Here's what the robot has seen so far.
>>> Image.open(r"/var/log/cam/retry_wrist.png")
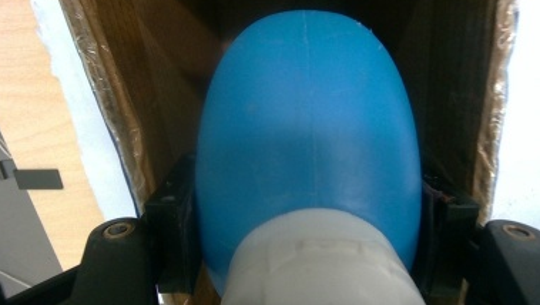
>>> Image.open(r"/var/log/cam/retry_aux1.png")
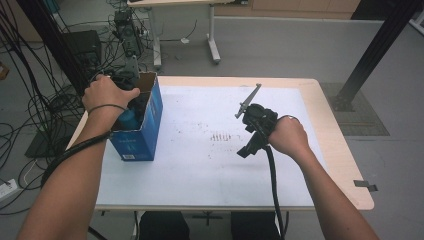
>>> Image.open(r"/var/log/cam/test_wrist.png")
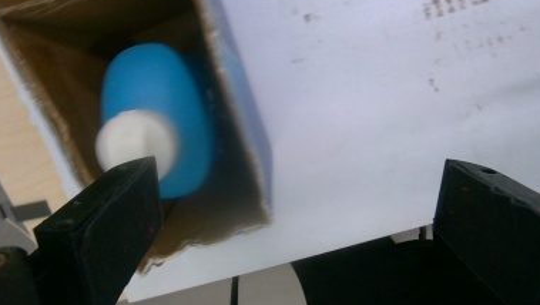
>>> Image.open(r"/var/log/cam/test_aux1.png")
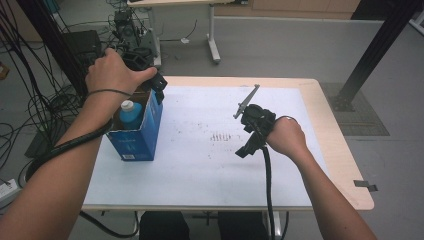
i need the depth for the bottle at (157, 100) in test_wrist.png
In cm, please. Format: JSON {"estimate_cm": 15.4}
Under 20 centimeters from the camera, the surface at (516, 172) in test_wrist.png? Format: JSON {"estimate": false}
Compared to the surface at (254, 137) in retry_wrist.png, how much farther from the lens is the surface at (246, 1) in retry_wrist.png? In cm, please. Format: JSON {"estimate_cm": 14.8}
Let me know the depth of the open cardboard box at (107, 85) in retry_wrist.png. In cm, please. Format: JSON {"estimate_cm": 8.0}
